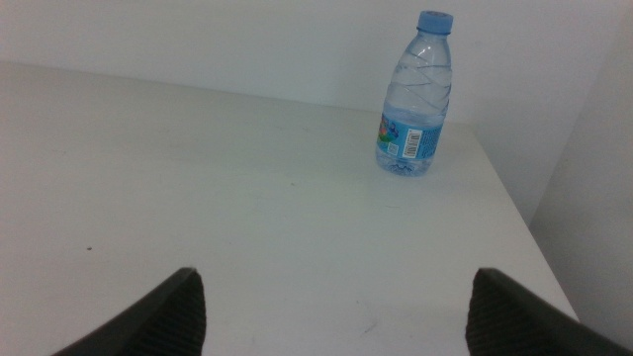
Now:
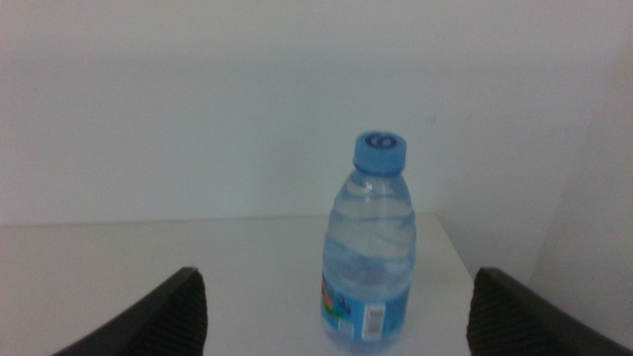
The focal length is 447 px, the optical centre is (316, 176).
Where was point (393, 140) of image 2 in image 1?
[445, 14]
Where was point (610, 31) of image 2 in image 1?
out of view
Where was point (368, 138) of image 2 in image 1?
[428, 12]
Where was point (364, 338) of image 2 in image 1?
[404, 156]
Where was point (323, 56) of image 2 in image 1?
out of view
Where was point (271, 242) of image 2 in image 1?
[343, 118]
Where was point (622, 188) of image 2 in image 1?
[619, 110]
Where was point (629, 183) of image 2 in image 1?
[624, 105]
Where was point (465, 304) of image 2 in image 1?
[480, 169]
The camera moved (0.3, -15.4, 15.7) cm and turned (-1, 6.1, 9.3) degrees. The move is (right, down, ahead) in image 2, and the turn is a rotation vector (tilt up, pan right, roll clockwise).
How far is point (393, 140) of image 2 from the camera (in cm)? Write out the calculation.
In image 1: (445, 14)
Lens distortion: small
Corrected for the turn = (445, 14) rotated by (1, -6.1, -9.3) degrees = (368, -6)
Shift in y = -6 - 140 = -146 px
Pixels from centre = -6 - 176 = -182 px
Depth = (focal length * move down - pixels from centre * move ahead) / shift = (447 * (-15.4) - (-182) * 15.7) / (-146) = (-6883.8 - (-2857.4)) / (-146) = -4026.4 / (-146) = 27.6 cm
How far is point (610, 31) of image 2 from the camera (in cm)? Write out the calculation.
In image 1: out of view, so can't triangulate
Estimated depth: about 41.2 cm
